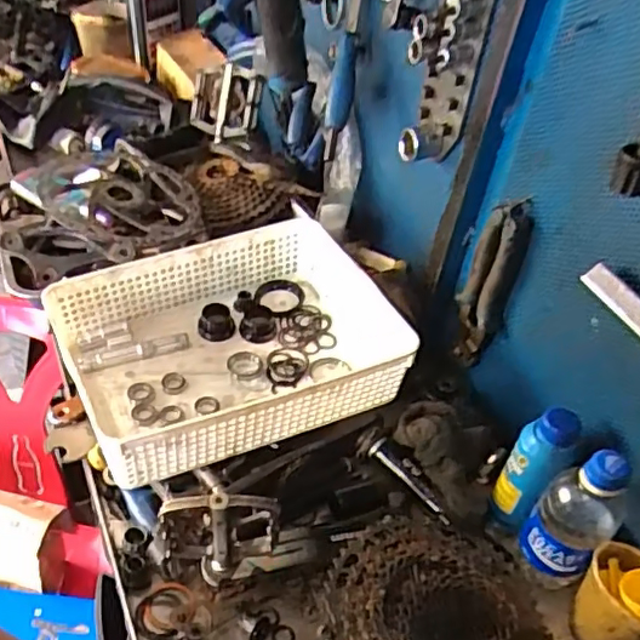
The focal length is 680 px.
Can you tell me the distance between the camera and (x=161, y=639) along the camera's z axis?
545 millimetres

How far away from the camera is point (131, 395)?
704 mm

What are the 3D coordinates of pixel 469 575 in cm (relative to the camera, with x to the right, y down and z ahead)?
(13.1, 23.1, 60.2)

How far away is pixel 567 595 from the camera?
62.6 centimetres

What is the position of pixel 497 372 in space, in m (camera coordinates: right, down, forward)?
(0.179, 0.061, 0.734)

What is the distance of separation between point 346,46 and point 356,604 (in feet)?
1.974

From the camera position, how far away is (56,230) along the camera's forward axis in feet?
2.590

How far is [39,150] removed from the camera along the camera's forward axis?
44.49 inches

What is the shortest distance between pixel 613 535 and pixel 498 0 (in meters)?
0.453

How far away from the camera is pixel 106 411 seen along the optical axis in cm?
68.8

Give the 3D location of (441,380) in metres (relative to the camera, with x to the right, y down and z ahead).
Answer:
(0.130, 0.073, 0.776)

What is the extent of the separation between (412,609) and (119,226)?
53.4 cm

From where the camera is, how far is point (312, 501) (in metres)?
0.652

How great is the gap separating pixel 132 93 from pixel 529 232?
803mm

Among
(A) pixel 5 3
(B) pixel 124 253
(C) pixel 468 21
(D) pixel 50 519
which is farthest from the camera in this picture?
(A) pixel 5 3

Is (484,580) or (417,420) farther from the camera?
(417,420)

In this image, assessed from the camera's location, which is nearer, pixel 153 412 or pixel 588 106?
pixel 588 106

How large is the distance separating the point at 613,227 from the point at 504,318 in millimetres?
151

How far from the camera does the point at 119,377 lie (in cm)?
72.8

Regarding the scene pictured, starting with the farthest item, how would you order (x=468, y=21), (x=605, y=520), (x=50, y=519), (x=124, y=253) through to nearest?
(x=50, y=519)
(x=124, y=253)
(x=468, y=21)
(x=605, y=520)

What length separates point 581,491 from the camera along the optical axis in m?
0.567

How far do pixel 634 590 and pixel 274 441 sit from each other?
330 millimetres

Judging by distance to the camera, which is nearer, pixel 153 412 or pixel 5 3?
pixel 153 412
